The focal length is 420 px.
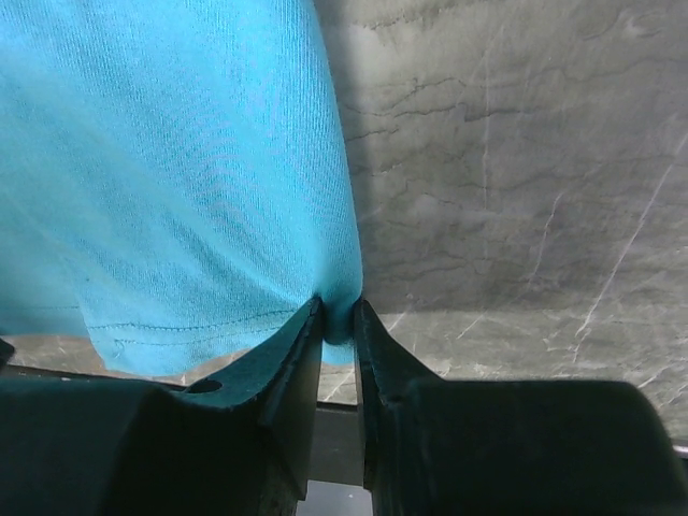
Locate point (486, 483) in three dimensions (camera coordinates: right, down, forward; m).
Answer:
(0.009, 0.016, 0.029)

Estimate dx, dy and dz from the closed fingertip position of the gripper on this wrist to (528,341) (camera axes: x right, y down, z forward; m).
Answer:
(0.070, 0.013, 0.005)

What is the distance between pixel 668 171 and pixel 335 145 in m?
0.079

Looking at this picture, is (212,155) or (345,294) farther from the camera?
(345,294)

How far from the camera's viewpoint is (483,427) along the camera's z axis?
0.032m

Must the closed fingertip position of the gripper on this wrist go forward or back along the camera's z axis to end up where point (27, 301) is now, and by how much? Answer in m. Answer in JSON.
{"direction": "forward", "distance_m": 0.021}

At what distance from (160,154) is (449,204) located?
77mm

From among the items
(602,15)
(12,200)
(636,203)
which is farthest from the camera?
(12,200)

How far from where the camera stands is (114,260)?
0.141 m

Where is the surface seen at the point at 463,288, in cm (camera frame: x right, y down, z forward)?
(3.6, 1.1, 13.8)

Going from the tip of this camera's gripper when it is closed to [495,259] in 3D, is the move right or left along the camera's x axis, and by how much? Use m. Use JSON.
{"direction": "right", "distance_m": 0.048}

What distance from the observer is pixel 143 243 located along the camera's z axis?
0.135m

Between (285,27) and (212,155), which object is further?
(212,155)

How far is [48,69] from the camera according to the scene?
9.5 cm

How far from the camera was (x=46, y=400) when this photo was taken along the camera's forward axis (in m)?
0.033

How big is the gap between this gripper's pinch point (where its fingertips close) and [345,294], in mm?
14

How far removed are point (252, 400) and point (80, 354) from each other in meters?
0.190

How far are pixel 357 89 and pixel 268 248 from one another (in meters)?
0.056

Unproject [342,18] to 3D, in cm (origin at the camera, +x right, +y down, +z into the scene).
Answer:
(-0.2, -4.7, 8.4)

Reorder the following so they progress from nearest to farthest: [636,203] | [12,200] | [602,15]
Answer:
1. [602,15]
2. [636,203]
3. [12,200]

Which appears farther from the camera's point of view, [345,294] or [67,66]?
[345,294]

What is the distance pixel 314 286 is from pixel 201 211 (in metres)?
0.042

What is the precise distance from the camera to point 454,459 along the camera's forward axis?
3.0 centimetres

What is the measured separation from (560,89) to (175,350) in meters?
0.157

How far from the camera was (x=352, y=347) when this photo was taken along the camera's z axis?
0.516ft

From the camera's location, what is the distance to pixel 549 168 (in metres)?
0.102

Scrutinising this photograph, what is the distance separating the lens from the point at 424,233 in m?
0.123
